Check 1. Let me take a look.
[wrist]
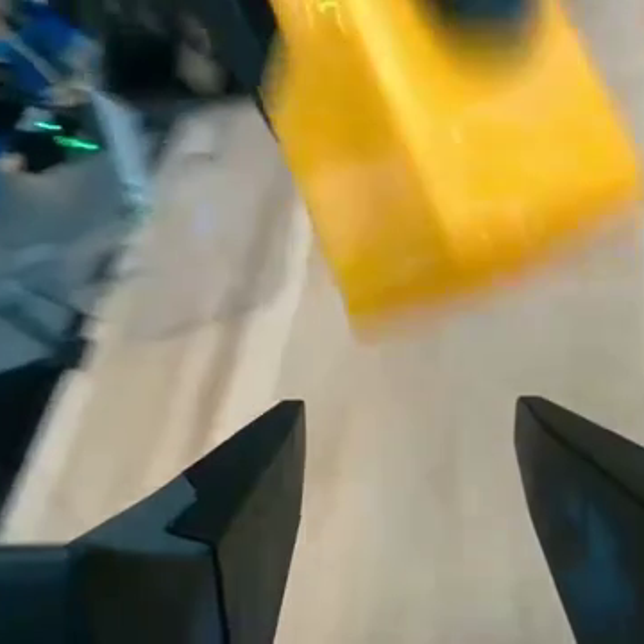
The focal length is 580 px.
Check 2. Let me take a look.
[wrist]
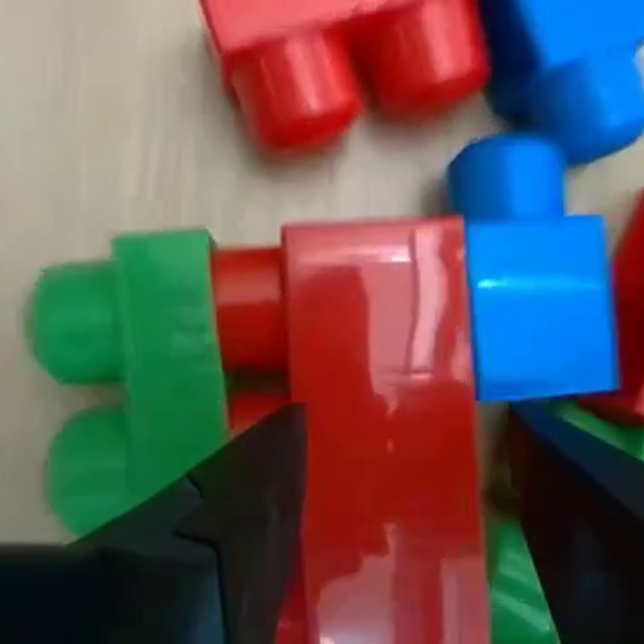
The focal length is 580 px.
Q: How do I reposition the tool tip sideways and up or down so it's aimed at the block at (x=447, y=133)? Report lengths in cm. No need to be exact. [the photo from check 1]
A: 0cm right / 5cm up
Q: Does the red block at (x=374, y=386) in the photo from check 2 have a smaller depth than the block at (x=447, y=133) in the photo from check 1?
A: no
